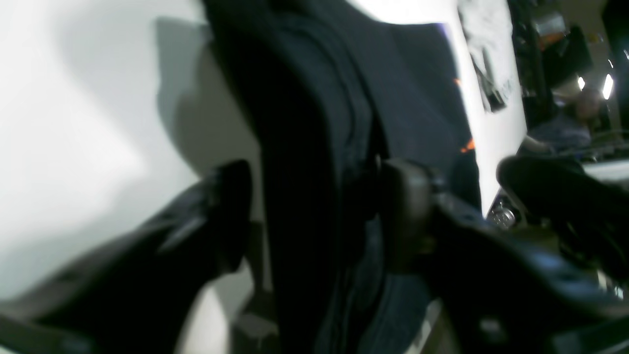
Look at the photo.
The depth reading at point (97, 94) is 7.7cm.
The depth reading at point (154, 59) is 8.8cm.
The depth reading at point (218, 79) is 10.1cm.
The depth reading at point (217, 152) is 10.0cm.
